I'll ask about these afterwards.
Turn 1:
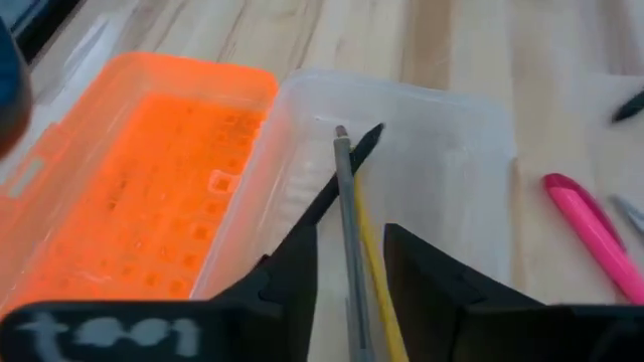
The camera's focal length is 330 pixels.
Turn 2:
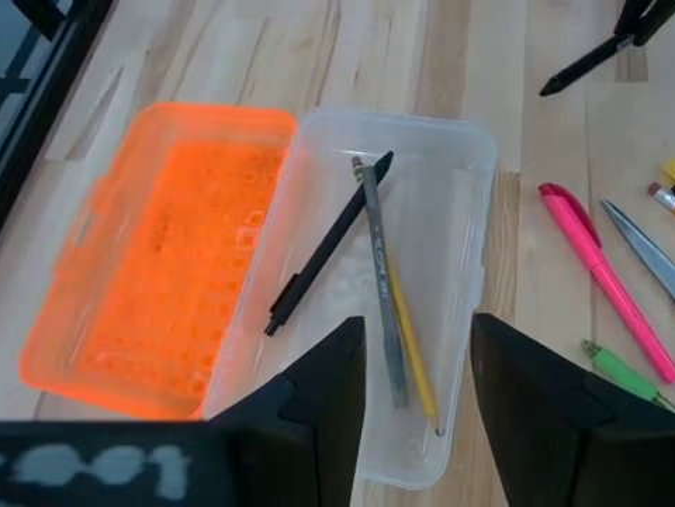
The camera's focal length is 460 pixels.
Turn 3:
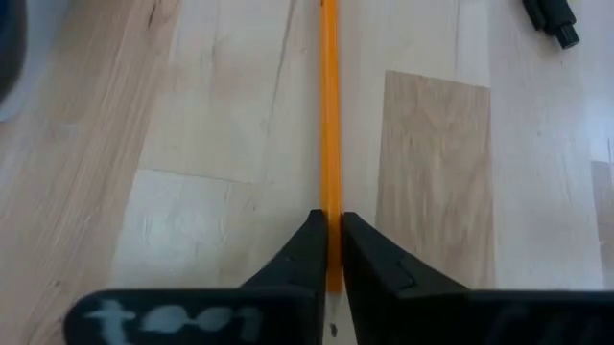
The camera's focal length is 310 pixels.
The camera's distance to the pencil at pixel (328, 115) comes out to 9.8 cm.
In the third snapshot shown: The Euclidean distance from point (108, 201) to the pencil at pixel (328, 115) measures 6.9 cm.
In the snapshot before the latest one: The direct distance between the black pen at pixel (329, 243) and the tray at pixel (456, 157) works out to 10.4 cm.
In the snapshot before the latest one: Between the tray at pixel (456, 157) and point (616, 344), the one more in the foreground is point (616, 344).
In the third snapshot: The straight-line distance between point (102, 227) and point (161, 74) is 4.8 cm.
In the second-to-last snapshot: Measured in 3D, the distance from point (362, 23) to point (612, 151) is 23.2 cm.
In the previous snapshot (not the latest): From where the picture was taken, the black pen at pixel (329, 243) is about 29.6 cm away.
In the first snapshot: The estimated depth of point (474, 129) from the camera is 19.4 cm.
